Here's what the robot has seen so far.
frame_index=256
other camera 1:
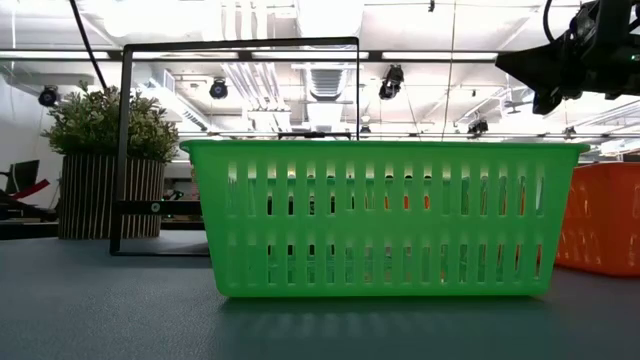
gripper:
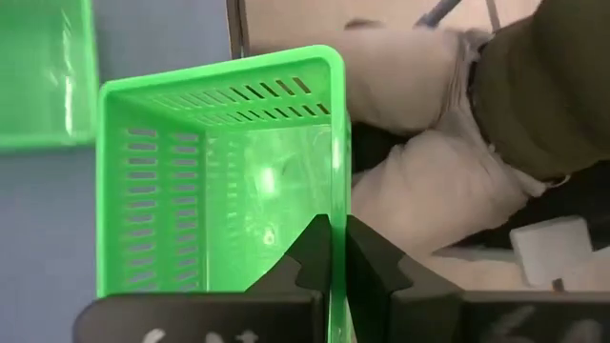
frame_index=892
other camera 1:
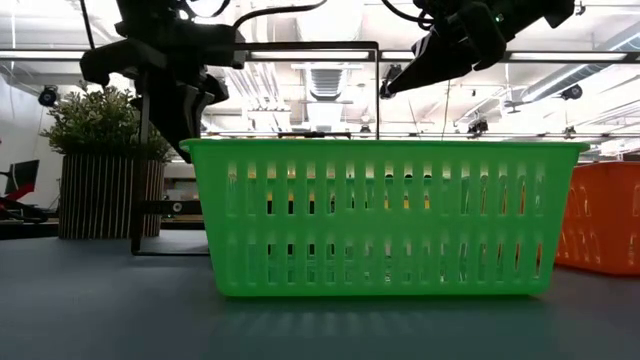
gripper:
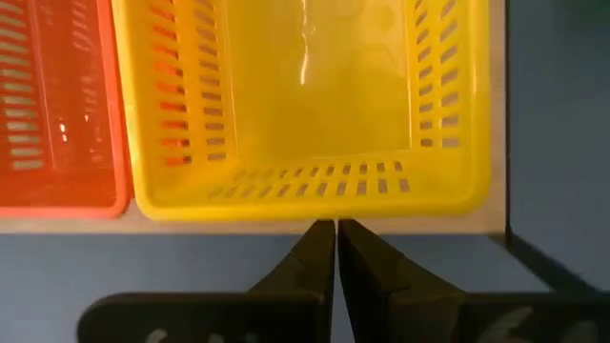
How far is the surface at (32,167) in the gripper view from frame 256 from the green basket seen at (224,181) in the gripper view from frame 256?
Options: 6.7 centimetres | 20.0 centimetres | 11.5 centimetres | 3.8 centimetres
20.0 centimetres
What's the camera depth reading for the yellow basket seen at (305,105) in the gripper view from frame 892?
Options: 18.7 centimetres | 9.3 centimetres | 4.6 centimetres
18.7 centimetres
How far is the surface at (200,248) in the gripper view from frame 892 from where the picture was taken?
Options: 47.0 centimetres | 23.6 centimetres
23.6 centimetres
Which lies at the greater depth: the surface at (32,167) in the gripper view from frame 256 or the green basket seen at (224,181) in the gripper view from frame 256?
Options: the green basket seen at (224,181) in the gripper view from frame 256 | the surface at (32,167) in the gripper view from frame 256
the surface at (32,167) in the gripper view from frame 256
